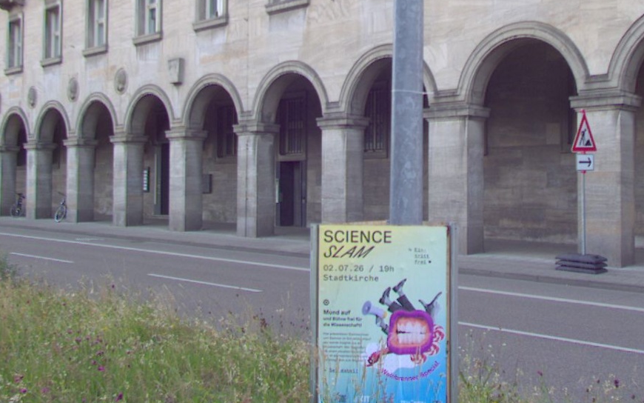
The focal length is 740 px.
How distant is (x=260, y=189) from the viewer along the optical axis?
21.9m

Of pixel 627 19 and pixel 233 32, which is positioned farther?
pixel 233 32

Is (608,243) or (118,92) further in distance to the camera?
(118,92)

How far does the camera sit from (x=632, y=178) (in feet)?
46.9

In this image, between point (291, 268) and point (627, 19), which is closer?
point (627, 19)

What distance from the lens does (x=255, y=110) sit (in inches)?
859

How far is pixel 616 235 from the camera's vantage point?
14.1 m

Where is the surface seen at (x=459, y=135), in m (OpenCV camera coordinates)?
(3.15, -1.47, 16.71)

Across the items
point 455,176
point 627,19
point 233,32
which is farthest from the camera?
point 233,32

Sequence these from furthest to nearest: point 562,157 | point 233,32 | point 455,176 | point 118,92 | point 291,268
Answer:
point 118,92 > point 233,32 > point 562,157 > point 455,176 > point 291,268

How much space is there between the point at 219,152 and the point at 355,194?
1058cm

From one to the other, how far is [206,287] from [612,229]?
7865mm

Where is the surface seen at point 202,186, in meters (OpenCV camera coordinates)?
(-3.96, -0.51, 24.95)

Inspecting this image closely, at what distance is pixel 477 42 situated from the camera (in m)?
16.3

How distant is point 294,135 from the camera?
25823mm

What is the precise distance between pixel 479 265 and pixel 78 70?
66.5 ft

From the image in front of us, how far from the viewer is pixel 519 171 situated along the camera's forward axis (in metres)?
19.5

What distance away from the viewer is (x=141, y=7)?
86.7ft

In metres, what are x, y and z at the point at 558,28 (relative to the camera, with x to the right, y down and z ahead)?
(4.91, -3.47, 14.89)

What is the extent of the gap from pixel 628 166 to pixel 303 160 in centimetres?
1302

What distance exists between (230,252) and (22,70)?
18.4m

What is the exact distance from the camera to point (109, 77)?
27.8 m

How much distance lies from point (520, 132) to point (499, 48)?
3.87 meters
